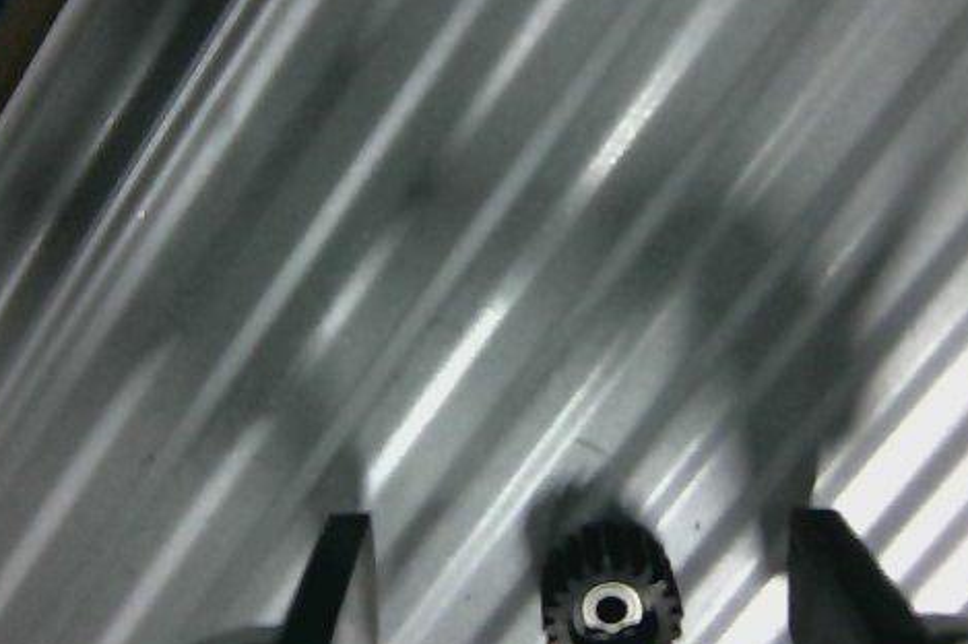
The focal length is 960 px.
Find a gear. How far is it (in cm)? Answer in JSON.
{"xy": [611, 607], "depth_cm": 14.6}
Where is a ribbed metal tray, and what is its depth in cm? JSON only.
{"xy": [547, 118], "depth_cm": 14.2}
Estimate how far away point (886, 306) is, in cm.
14.4
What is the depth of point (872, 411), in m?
0.147
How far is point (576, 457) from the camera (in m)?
0.151
